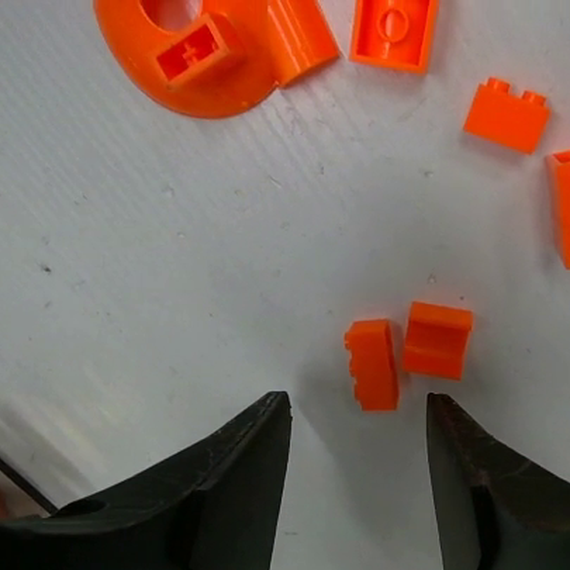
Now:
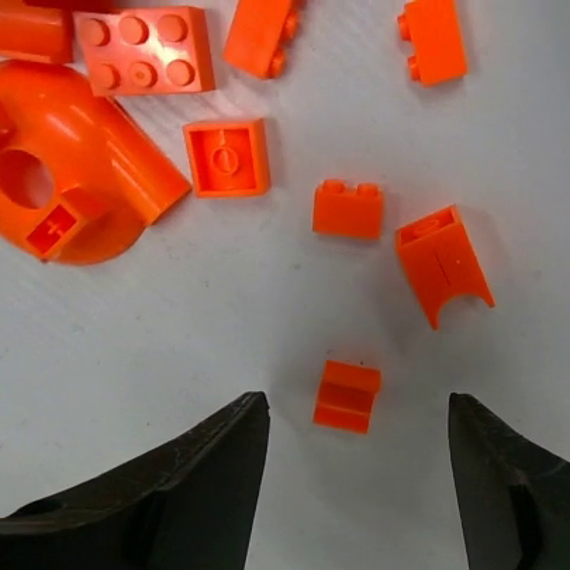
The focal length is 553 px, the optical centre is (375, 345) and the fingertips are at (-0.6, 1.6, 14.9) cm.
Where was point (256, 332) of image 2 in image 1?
[359, 241]
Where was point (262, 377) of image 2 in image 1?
[349, 296]
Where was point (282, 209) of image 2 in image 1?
[430, 101]
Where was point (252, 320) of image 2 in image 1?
[359, 224]
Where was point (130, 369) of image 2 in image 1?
[210, 249]
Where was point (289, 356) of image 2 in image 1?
[384, 278]
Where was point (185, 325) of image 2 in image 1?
[284, 213]
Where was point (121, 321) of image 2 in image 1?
[217, 191]
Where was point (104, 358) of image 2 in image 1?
[187, 229]
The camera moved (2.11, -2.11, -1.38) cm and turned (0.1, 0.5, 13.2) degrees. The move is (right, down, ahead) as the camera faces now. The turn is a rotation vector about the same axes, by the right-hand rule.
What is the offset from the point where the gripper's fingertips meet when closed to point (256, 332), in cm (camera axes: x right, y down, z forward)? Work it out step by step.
Same point in image 1: (359, 241)
Lens distortion: small
Corrected for the turn = (359, 241) rotated by (-0.1, -0.5, -13.2) degrees = (331, 249)
Shift in y = 249 - 332 = -83 px
Pixels from centre = 249 - 345 = -96 px
Depth = (focal length * move down - pixels from centre * move ahead) / shift = (553 * (-2.11) - (-96) * (-1.38)) / (-83) = (-1166.83 - 132.48) / (-83) = -1299.31 / (-83) = 15.7 cm
Right of the camera = (x - centre x) * depth / focal length = (256 - 375) * 15.7 / 553 = -3.4 cm
Down from the camera = (y - centre y) * depth / focal length = (332 - 345) * 15.7 / 553 = -0.4 cm
From the fingertips = (right, down, depth) - fingertips = (-3.4, -0.4, 15.7) - (-0.6, 1.6, 14.9) = (-2.8, -2.0, 0.8) cm
Would closing now pinch that exact spot? no
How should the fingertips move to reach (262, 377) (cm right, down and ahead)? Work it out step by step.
Same point in image 1: (349, 296)
Lens distortion: small
Corrected for the turn = (349, 296) rotated by (-0.1, -0.5, -13.2) degrees = (334, 305)
Shift in x = 334 - 262 = 72 px
Pixels from centre = 334 - 375 = -41 px
Depth = (focal length * move right - pixels from centre * move ahead) / shift = (553 * 2.11 - (-41) * (-1.38)) / 72 = (1166.83 - 56.58) / 72 = 1110.25 / 72 = 15.4 cm
Right of the camera = (x - centre x) * depth / focal length = (262 - 375) * 15.4 / 553 = -3.1 cm
Down from the camera = (y - centre y) * depth / focal length = (377 - 345) * 15.4 / 553 = 0.9 cm
From the fingertips = (right, down, depth) - fingertips = (-3.1, 0.9, 15.4) - (-0.6, 1.6, 14.9) = (-2.5, -0.7, 0.5) cm
Would closing now pinch that exact spot? maybe
